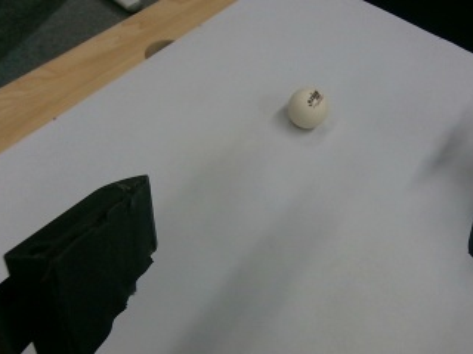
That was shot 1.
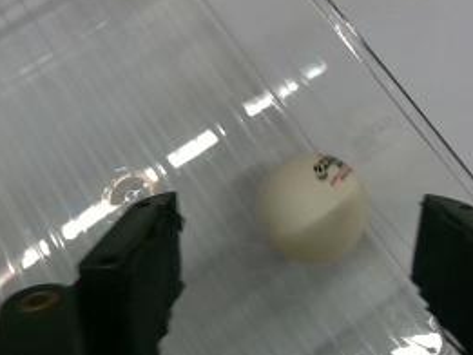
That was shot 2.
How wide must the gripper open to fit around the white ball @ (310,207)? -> 4.0cm
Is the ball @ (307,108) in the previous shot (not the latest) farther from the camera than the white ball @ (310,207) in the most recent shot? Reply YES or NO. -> YES
